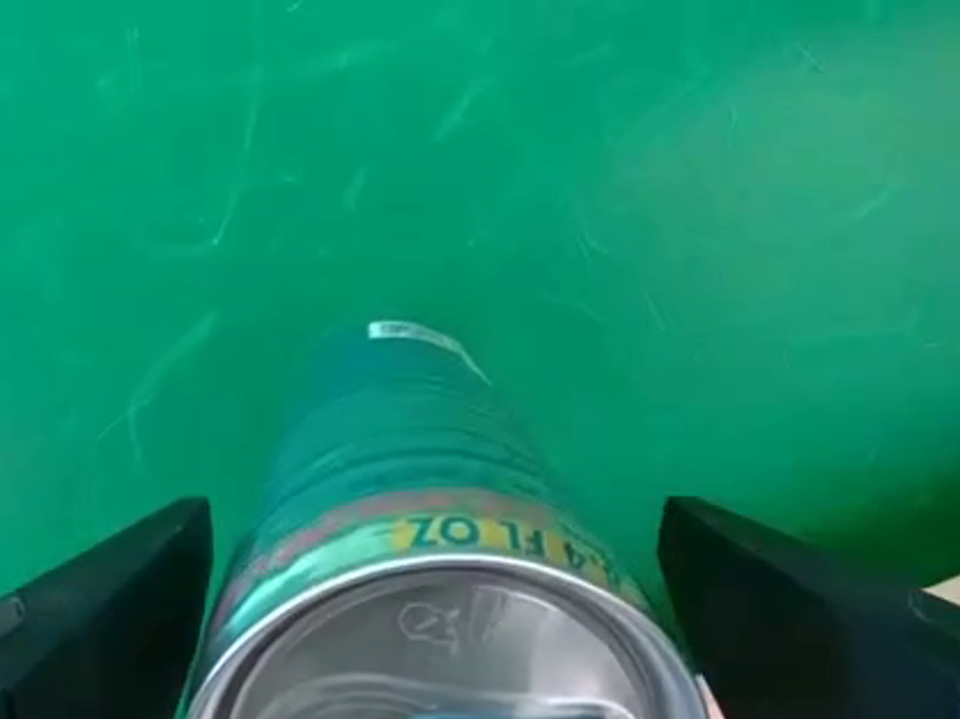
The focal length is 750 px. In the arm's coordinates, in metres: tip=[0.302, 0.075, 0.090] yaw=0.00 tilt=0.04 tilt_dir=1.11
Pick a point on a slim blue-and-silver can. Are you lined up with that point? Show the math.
Slim blue-and-silver can: at (435, 492)
Going straight down, the gripper lands at: (458, 542)
Gap right in the image ≈ -0.005 m
Gap up in the image ≈ 0.016 m
Image right, in the arm's axes = (cos(yaw), sin(yaw)) = (cos(0.00), sin(0.00)) = (1.000, 0.000)
Image up, in the arm's axes = (-sin(yaw), cos(yaw)) = (0.000, 1.000)
Move = gap right · image right + gap up · image up = -0.005 · (1.000, 0.000) + 0.016 · (0.000, 1.000) = (-0.005, 0.016) m
Target = tip + move = (0.302, 0.075) + (-0.005, 0.016) = (0.297, 0.091) m
Length of the move = √((-0.005)² + 0.016²) = 0.017 m
Lined up (within 0.02 m)? 0.017 < 0.02, so yes
